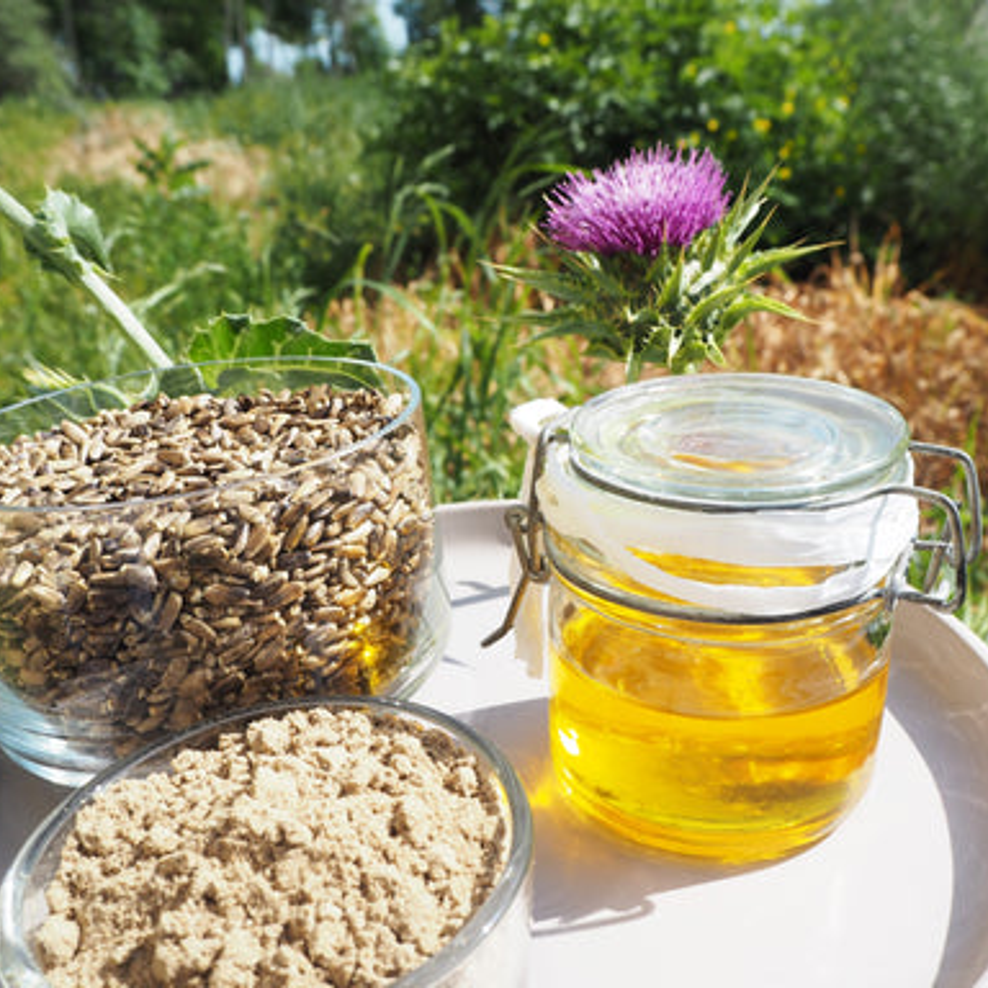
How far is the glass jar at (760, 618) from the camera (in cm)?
23.2
